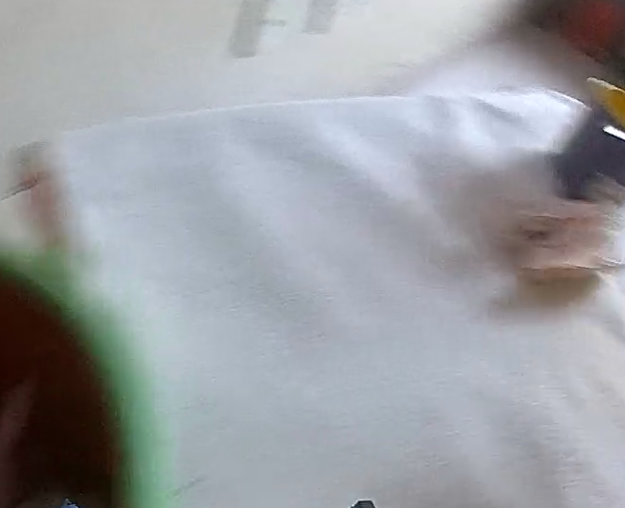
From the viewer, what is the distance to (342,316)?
288 mm

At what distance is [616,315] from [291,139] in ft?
0.821

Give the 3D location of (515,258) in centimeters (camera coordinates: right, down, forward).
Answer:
(13.2, -0.1, 36.3)

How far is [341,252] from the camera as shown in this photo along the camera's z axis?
0.316m

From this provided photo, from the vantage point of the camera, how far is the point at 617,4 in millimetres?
2015

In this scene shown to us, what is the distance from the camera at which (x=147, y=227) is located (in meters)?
0.287

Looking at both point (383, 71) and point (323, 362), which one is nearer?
point (323, 362)

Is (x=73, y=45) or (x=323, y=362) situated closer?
(x=323, y=362)

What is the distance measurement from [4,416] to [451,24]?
4.433ft

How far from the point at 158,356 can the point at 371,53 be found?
934 millimetres

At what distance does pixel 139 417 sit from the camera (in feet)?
0.599

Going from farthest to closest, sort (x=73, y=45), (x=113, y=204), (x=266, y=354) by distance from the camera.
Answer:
1. (x=73, y=45)
2. (x=113, y=204)
3. (x=266, y=354)

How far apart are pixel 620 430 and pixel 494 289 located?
11.6 centimetres

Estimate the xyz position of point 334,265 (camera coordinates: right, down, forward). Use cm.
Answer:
(1.2, 0.6, 30.9)

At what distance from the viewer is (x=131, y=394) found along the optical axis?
0.618 feet

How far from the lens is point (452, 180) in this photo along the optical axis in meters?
0.393

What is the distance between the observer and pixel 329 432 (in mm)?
244

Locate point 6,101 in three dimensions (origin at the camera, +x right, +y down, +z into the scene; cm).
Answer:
(-24.7, -14.0, 42.8)

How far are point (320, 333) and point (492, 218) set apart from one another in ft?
0.558

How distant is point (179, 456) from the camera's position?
8.44 inches

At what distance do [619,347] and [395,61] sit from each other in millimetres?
955

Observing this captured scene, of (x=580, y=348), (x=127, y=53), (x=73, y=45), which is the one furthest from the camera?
(x=127, y=53)

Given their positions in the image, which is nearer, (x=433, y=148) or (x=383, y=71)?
(x=433, y=148)
